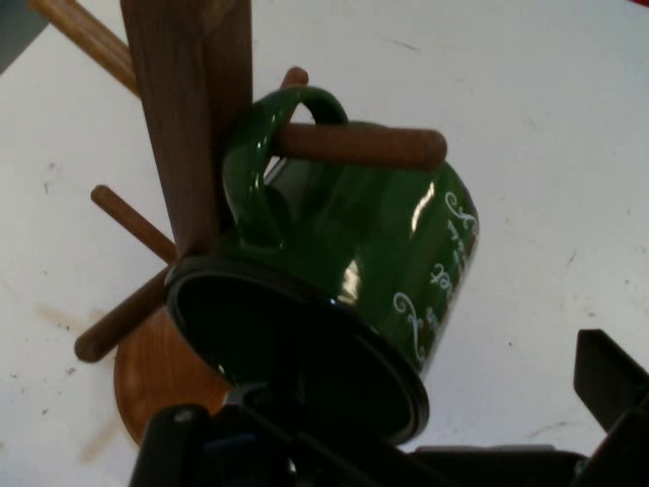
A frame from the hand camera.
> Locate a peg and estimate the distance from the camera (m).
<355, 145>, 0.149 m
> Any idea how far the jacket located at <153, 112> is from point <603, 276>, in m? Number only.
Not in view.
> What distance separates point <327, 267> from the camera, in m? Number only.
0.166
